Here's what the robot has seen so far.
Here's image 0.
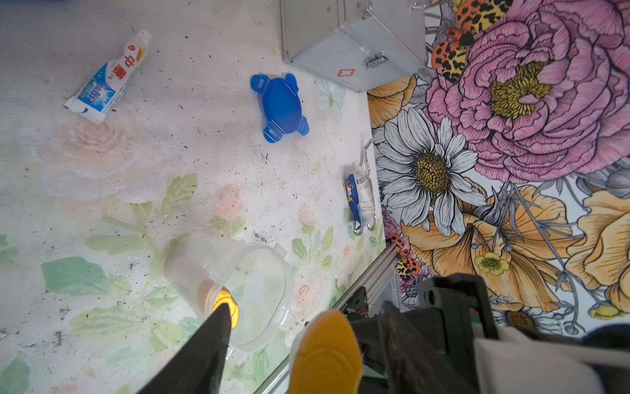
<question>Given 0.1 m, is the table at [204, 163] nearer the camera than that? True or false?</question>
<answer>False</answer>
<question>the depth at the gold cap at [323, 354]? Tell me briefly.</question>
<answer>0.076 m, roughly.</answer>
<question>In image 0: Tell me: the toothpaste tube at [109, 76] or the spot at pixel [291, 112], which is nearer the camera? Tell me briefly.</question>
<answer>The toothpaste tube at [109, 76], by the look of it.</answer>
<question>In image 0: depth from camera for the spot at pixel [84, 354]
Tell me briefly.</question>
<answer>The spot at pixel [84, 354] sits about 0.209 m away.</answer>
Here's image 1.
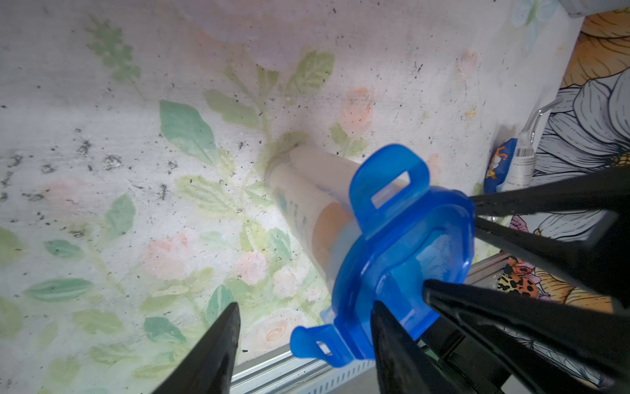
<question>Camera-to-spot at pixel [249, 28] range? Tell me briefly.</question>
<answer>Approximately 0.170 m.</answer>
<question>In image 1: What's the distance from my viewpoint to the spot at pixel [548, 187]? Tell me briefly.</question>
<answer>0.099 m or so.</answer>
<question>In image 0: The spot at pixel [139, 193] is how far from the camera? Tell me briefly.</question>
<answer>I'd estimate 0.241 m.</answer>
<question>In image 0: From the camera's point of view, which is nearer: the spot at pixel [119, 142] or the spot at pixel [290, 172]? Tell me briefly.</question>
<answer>The spot at pixel [119, 142] is nearer.</answer>
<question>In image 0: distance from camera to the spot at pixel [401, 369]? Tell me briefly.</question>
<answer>About 0.078 m.</answer>
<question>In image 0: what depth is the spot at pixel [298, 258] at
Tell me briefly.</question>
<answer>0.411 m, roughly.</answer>
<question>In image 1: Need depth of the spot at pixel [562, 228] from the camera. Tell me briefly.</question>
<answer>Somewhere near 0.463 m.</answer>
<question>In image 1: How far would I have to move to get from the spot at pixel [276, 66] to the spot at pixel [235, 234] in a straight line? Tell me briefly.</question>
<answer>About 0.148 m apart.</answer>
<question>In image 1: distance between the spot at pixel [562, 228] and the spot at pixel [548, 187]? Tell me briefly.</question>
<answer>approx 0.566 m</answer>
